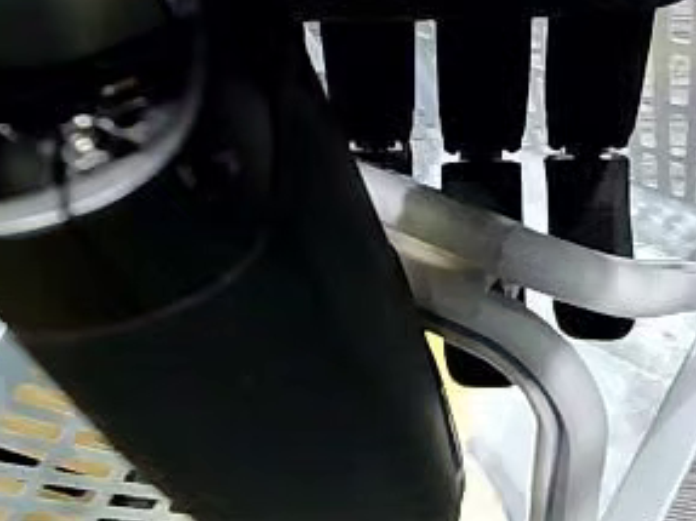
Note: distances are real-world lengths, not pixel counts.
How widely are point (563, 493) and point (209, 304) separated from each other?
0.080 meters

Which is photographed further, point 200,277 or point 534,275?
point 534,275

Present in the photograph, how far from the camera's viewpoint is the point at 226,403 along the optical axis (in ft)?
0.225

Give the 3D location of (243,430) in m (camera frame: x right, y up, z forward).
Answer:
(-0.010, -0.016, 0.072)

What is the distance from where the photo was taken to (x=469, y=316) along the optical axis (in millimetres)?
99

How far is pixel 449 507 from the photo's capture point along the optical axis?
0.328 feet

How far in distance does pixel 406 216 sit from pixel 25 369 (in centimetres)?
29.1

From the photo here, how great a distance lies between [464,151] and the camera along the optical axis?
12.5 centimetres

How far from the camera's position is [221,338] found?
63mm

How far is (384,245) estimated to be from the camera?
73mm

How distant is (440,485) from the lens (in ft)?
0.309

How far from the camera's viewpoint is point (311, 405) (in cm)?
7.2

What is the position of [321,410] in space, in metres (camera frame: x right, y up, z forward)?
(-0.003, -0.015, 0.073)

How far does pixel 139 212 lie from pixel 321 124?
18 millimetres

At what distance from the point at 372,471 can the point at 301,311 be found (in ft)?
0.093

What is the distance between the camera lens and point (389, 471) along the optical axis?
85mm

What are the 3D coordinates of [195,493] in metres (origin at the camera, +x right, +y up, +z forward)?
(-0.016, -0.025, 0.080)

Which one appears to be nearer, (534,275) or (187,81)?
(187,81)

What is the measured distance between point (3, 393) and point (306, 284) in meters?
0.318

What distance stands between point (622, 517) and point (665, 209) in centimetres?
21.4
